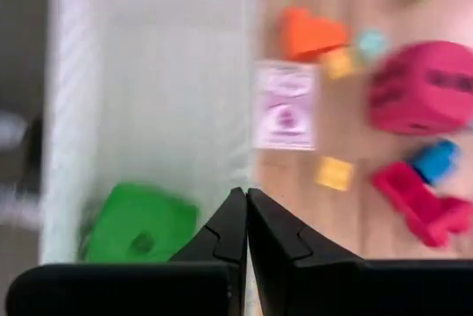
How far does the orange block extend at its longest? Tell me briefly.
Roughly 7.2 centimetres at its longest.
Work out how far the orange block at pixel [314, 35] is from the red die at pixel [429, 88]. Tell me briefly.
Best guess: 12.5 centimetres.
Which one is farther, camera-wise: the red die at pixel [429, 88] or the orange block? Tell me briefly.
The orange block is the more distant one.
